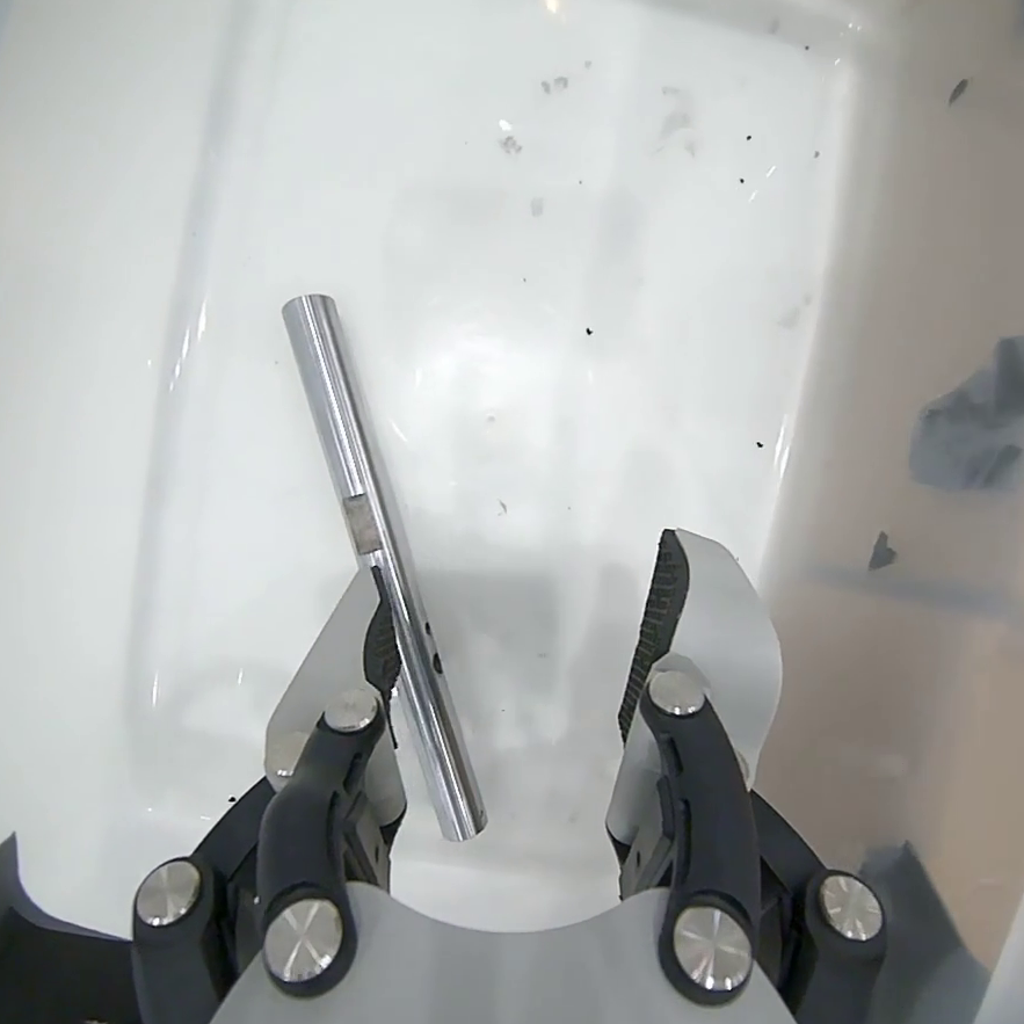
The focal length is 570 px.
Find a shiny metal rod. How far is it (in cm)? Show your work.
Location: (312, 318)
Edge pixels: (304, 295), (466, 839)
Apparent size = √((466 - 304)² + (839 - 295)²) = 568 px
Actual size ≈ 15.7 cm
Distance from the camera = focal length · actual size / apparent size = 570 · 15.7 / 568 = 15.8 cm
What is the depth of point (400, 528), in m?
0.157
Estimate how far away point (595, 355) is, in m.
0.154
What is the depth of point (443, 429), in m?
0.154
